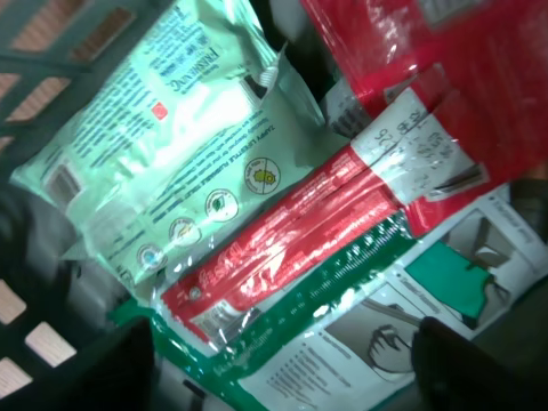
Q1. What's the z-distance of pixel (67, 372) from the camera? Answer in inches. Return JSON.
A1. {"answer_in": 2.6}

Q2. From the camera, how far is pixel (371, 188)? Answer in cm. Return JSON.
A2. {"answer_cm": 12.4}

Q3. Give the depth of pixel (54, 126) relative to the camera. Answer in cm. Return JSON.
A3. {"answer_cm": 15.0}

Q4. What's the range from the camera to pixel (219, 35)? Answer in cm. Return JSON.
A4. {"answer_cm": 12.6}

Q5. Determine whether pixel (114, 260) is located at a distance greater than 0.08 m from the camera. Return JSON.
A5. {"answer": true}

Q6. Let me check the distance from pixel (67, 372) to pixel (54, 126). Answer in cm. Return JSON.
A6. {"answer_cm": 11.7}

